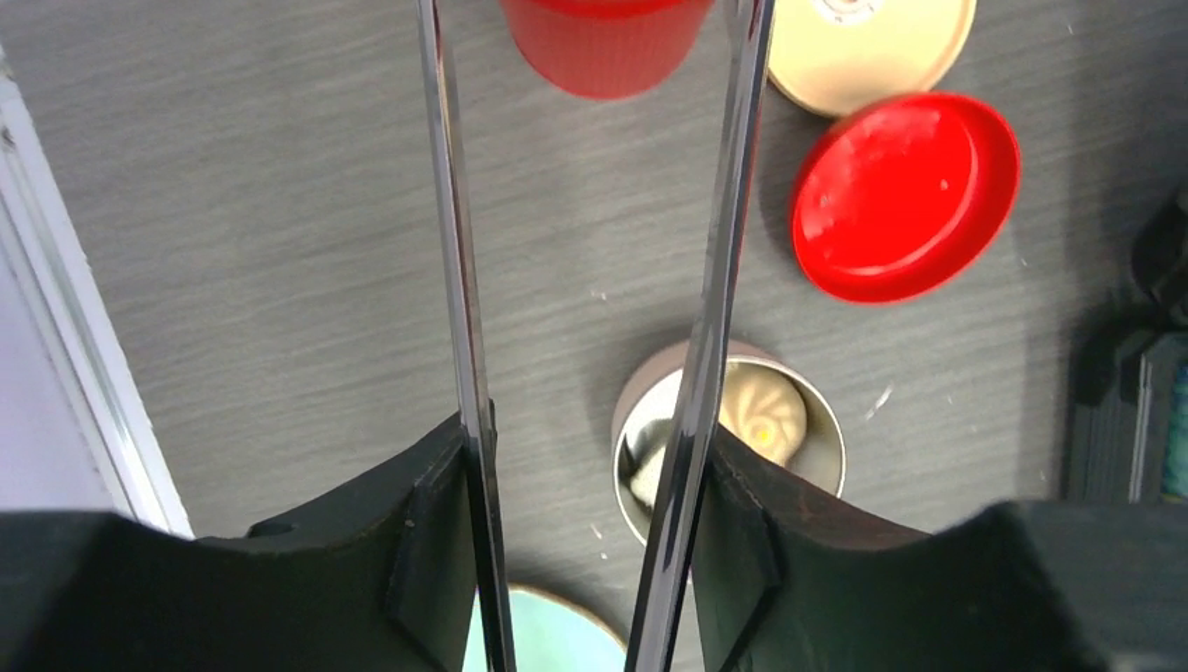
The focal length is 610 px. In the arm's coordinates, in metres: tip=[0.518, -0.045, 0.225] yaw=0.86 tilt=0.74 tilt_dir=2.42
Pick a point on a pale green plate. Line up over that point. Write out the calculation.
Pale green plate: pixel (566, 643)
Spot straight below the gripper: (585, 325)
Error right in the picture: about -0.011 m
Error up in the picture: about -0.201 m
Picture right, in the arm's axes = (cos(yaw), sin(yaw)) = (cos(0.86), sin(0.86)) = (0.652, 0.758)
Picture up, in the arm's axes = (-sin(yaw), cos(yaw)) = (-0.758, 0.652)
Move = error right * picture right + error up * picture up = -0.011 * (0.652, 0.758) + (-0.201) * (-0.758, 0.652) = (0.145, -0.139) m
Goal = tip + move = (0.518, -0.045) + (0.145, -0.139) = (0.663, -0.184) m
Length of the move = sqrt(0.145^2 + (-0.139)^2) = 0.201 m
Lined up already (within 0.02 m)? 0.201 >= 0.02, so no
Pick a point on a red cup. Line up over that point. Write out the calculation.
Red cup: pixel (604, 48)
Spot straight below the gripper: (585, 325)
Error right in the picture: about 0.007 m
Error up in the picture: about 0.118 m
Picture right, in the arm's axes = (cos(yaw), sin(yaw)) = (cos(0.86), sin(0.86)) = (0.652, 0.758)
Picture up, in the arm's axes = (-sin(yaw), cos(yaw)) = (-0.758, 0.652)
Move = error right * picture right + error up * picture up = 0.007 * (0.652, 0.758) + 0.118 * (-0.758, 0.652) = (-0.085, 0.082) m
Goal = tip + move = (0.518, -0.045) + (-0.085, 0.082) = (0.433, 0.037) m
Length of the move = sqrt((-0.085)^2 + 0.082^2) = 0.118 m
Lined up already (within 0.02 m)? 0.118 >= 0.02, so no
